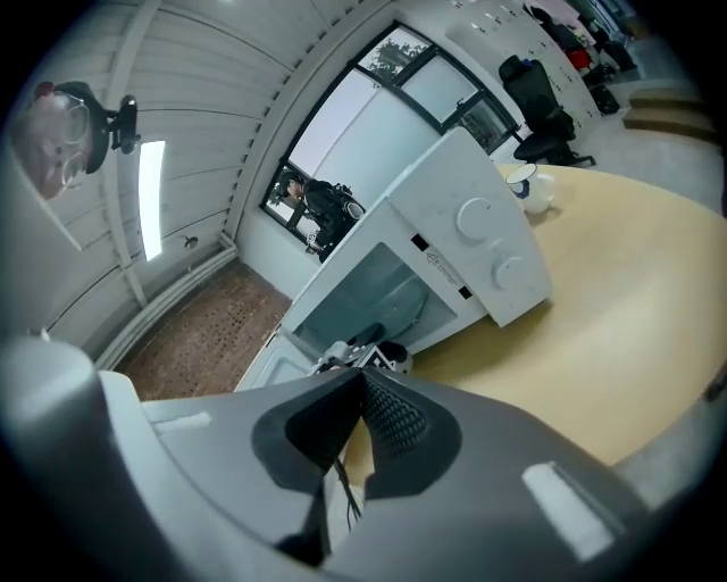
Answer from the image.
In three-dimensional space, how far apart are the surface at (x=273, y=277) and the surface at (x=215, y=364)? A rough figure will do. Answer: 2.0 m
Give me the range from the camera to the surface at (x=399, y=222). A rough figure will do. Answer: 0.2 m
How far does the surface at (x=282, y=247) sit from the surface at (x=326, y=175)? A rough figure will do. Answer: 1.5 m
